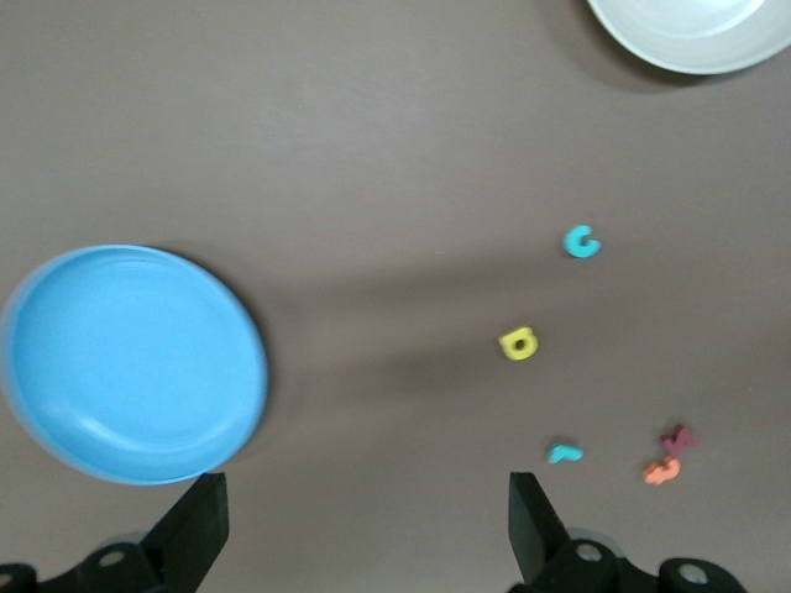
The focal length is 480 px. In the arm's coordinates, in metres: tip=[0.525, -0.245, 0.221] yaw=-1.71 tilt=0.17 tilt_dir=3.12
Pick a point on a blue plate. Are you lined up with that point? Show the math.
Blue plate: pixel (130, 363)
Where the gripper would land: (380, 306)
Offset right in the image ≈ -0.205 m
Offset up in the image ≈ -0.042 m
Image right, in the arm's axes = (cos(yaw), sin(yaw)) = (cos(-1.71), sin(-1.71)) = (-0.139, -0.990)
Image up, in the arm's axes = (-sin(yaw), cos(yaw)) = (0.990, -0.139)
Move = offset right × image right + offset up × image up = -0.205 × (-0.139, -0.990) + (-0.042) × (0.990, -0.139) = (-0.013, 0.209) m
Target = tip + move = (0.525, -0.245) + (-0.013, 0.209) = (0.512, -0.036) m
Distance to move = √((-0.013)² + 0.209²) = 0.209 m
Lined up (within 0.02 m)? 0.209 ≥ 0.02, so no
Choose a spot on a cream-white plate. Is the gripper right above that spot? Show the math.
Cream-white plate: pixel (692, 30)
Where the gripper would land: (380, 306)
Offset right in the image ≈ 0.229 m
Offset up in the image ≈ 0.201 m
Image right, in the arm's axes = (cos(yaw), sin(yaw)) = (cos(-1.71), sin(-1.71)) = (-0.139, -0.990)
Image up, in the arm's axes = (-sin(yaw), cos(yaw)) = (0.990, -0.139)
Move = offset right × image right + offset up × image up = 0.229 × (-0.139, -0.990) + 0.201 × (0.990, -0.139) = (0.167, -0.255) m
Target = tip + move = (0.525, -0.245) + (0.167, -0.255) = (0.692, -0.500) m
Distance to move = √(0.167² + (-0.255)²) = 0.305 m
Lined up (within 0.02 m)? 0.305 ≥ 0.02, so no
